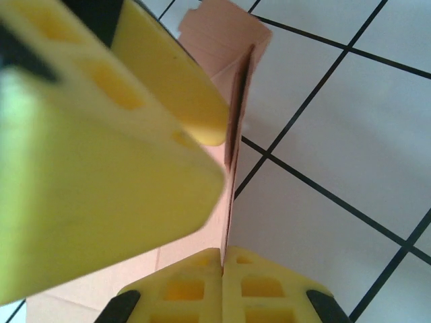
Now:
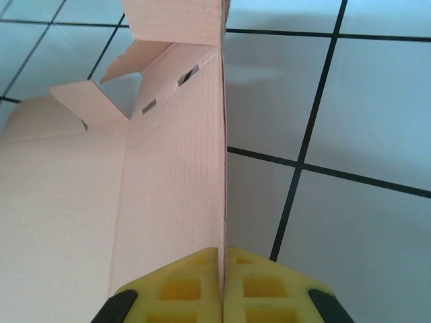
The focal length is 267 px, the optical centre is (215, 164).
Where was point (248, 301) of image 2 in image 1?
on the gripper
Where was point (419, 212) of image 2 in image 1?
out of view
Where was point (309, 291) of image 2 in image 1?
on the gripper
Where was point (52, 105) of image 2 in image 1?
hidden
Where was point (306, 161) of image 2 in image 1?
[416, 245]
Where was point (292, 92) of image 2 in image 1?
[427, 159]
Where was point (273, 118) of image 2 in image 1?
[394, 181]
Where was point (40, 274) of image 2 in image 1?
hidden
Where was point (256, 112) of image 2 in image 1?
[376, 167]
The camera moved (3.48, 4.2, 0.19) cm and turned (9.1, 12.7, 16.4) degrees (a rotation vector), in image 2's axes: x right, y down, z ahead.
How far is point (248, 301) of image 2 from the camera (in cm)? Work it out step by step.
Match in image 1: it moves with the camera, so can't triangulate
Depth ≈ 5.9 cm
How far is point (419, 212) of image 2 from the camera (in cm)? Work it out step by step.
Match in image 1: out of view, so can't triangulate
Depth ≈ 13.3 cm
